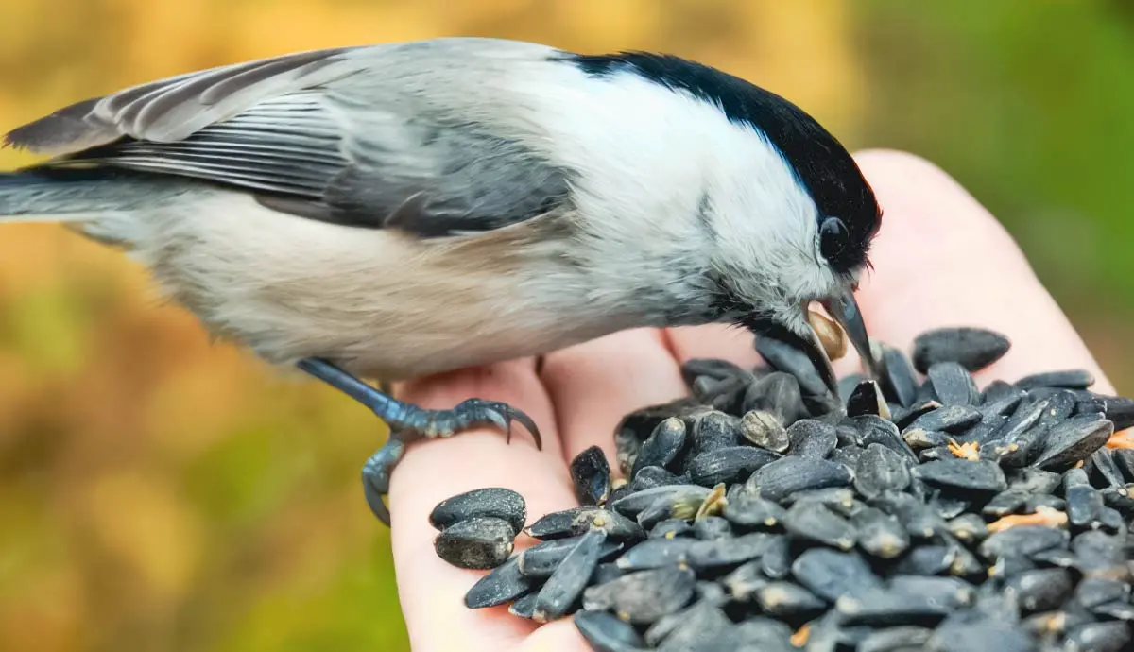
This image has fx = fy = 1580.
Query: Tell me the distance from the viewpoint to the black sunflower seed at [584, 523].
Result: 16.7 centimetres.
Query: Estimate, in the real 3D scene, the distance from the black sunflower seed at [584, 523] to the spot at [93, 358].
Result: 10.4 centimetres.
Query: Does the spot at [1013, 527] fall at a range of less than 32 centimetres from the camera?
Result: Yes.
